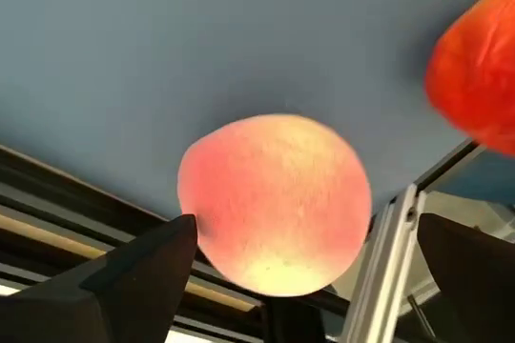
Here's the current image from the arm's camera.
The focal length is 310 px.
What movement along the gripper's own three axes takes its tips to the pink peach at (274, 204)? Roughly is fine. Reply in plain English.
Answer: The three-part move needed to put the fingertips on the pink peach at (274, 204) is 0.01 meters left, 0.01 meters up and 0.00 meters back.
